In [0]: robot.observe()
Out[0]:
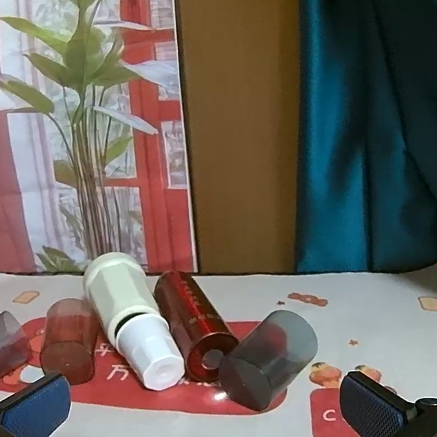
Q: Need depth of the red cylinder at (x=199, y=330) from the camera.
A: 44.6 centimetres, roughly.
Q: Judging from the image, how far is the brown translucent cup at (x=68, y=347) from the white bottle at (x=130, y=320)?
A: The distance is about 7.7 centimetres.
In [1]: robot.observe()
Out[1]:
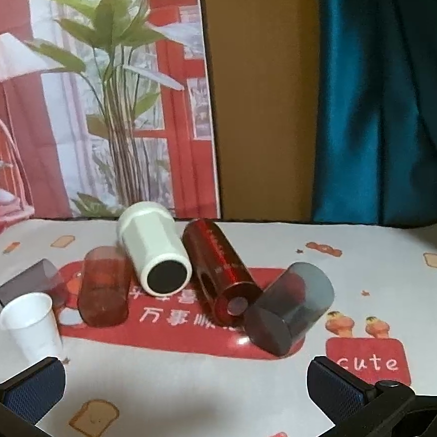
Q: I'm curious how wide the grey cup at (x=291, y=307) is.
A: Something like 6.5 centimetres.
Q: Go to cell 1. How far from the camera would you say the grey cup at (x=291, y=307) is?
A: Estimated at 37.6 centimetres.
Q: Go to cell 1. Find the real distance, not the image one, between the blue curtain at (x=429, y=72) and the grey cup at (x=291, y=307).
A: Best guess: 38.0 centimetres.
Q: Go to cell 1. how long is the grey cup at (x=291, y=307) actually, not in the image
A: Best guess, 11.2 centimetres.
